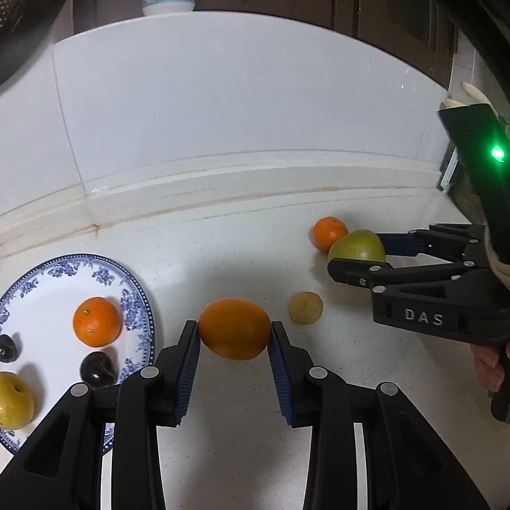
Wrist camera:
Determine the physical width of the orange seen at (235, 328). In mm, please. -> ~34 millimetres
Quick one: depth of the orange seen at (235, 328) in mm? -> ~102 millimetres
